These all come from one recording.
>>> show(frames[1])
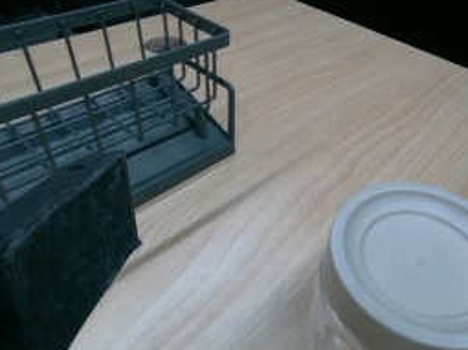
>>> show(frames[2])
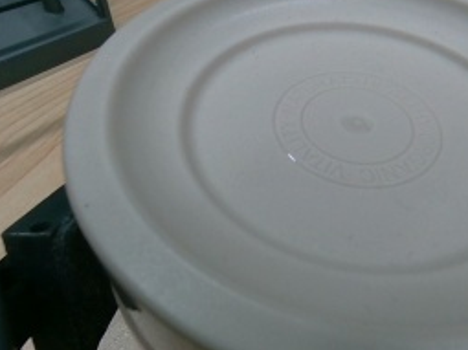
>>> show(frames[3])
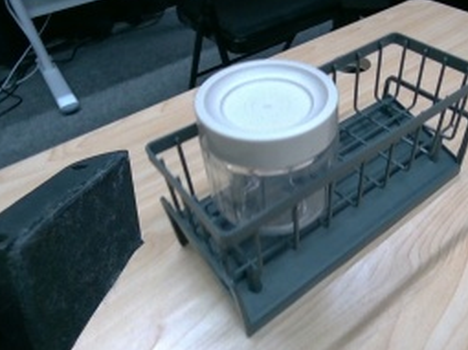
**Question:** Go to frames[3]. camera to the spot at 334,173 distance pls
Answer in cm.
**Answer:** Approx. 21.3 centimeters

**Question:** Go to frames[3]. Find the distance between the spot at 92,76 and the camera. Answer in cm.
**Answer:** Approx. 182.4 centimeters

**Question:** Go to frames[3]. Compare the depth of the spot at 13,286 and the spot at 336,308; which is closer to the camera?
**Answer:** The spot at 13,286

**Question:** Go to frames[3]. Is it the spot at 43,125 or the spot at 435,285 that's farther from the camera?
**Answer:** The spot at 43,125

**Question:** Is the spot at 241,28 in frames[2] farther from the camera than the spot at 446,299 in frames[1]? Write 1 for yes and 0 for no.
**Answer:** 0

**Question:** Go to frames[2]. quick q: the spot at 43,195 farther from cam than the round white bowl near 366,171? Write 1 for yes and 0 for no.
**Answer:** 1

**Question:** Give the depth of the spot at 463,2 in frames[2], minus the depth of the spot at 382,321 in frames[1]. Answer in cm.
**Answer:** -6.8 centimeters

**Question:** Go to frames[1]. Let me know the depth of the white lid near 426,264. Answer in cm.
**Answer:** Approx. 15.1 centimeters

